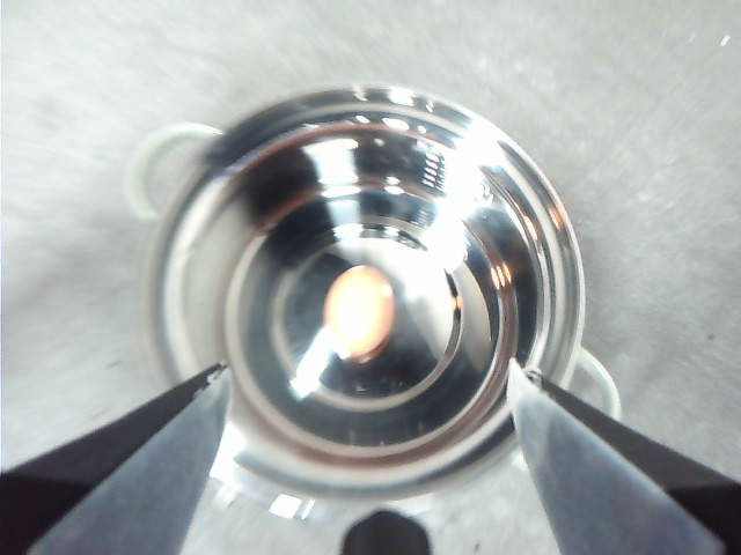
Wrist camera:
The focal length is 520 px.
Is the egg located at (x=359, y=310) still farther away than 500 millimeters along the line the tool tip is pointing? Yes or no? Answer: No.
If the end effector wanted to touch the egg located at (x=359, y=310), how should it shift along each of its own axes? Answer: It's 0.013 meters left, 0.079 meters down and 0.209 meters forward in the gripper's frame.
